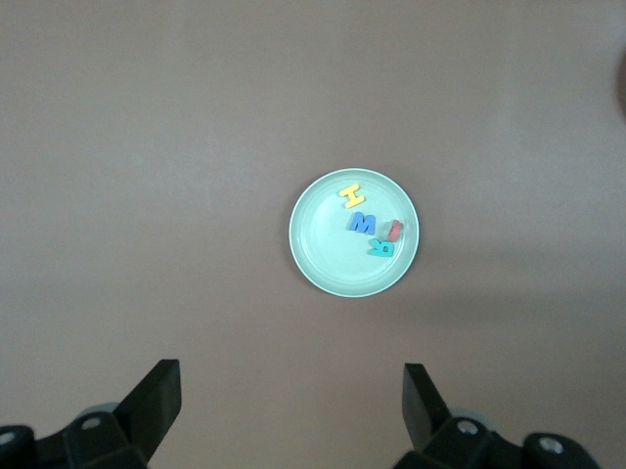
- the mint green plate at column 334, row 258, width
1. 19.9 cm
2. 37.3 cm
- 1. 19.9 cm
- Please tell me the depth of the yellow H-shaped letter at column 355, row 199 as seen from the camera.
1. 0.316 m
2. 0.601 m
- 2. 0.601 m
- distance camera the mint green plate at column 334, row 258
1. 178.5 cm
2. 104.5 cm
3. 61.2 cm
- 3. 61.2 cm
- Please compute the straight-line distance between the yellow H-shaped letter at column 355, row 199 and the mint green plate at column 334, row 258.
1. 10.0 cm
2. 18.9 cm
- 1. 10.0 cm
